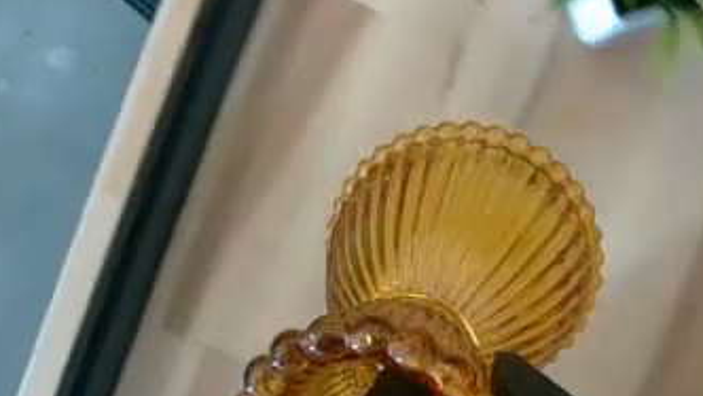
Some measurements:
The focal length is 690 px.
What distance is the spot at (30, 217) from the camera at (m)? About 1.210 meters from the camera.
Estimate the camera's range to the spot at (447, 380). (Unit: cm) Approximately 9.3 centimeters.
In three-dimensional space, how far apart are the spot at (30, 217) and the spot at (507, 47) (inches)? Best guess: 42.9 inches.
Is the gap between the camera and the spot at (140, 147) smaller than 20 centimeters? no
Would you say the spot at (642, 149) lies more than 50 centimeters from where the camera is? no
